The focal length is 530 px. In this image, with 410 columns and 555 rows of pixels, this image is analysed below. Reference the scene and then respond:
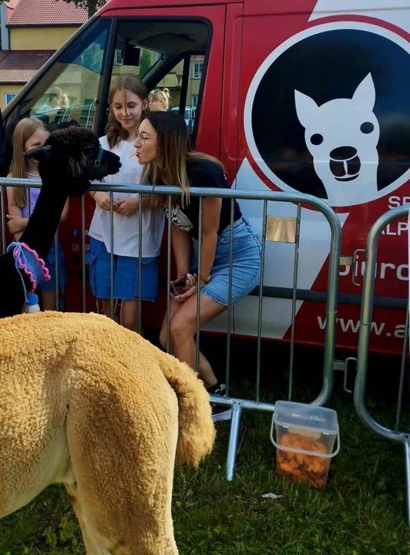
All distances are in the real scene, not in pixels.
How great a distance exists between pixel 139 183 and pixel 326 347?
138 cm

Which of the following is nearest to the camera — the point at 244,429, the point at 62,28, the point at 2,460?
the point at 2,460

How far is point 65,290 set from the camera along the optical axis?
3.60 m

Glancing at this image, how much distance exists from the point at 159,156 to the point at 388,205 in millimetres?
1313

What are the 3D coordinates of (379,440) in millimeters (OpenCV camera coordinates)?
(1012, 945, 3086)

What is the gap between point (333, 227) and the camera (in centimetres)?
265

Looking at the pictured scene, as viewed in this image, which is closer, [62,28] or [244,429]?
[244,429]

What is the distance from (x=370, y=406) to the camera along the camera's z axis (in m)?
3.47

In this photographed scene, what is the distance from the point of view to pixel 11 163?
3.35m

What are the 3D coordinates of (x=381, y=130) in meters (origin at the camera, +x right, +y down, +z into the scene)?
(0.98, -0.81, 2.95)

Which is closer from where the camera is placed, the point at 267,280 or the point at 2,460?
the point at 2,460

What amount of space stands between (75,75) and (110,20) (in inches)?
16.4

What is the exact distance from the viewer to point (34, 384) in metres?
1.34

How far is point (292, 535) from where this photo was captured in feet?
7.75

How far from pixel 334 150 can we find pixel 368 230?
50cm

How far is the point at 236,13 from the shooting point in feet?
10.1

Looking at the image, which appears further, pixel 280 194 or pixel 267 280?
pixel 267 280

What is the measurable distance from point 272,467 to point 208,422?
4.34ft

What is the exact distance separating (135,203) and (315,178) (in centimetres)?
105

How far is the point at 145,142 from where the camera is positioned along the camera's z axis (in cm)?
287

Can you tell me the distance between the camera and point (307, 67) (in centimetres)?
301

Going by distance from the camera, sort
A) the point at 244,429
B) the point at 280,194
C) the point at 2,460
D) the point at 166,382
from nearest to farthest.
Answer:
the point at 2,460, the point at 166,382, the point at 280,194, the point at 244,429

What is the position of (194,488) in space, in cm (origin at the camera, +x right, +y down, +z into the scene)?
(-5, 106, 268)
